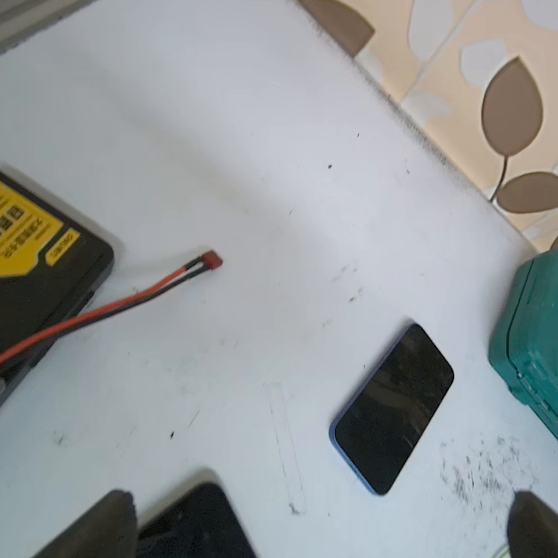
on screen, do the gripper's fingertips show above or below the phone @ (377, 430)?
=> The gripper's fingertips appear below the phone @ (377, 430) in the picture.
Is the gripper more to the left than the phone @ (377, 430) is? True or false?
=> true
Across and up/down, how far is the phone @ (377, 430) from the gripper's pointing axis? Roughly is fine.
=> To center the phone @ (377, 430) on the tool axis, the gripper moves 5 cm right and 15 cm down.
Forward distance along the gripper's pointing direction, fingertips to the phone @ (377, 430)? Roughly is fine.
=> The gripper's remaining advance to be level with the phone @ (377, 430) is 18 cm.
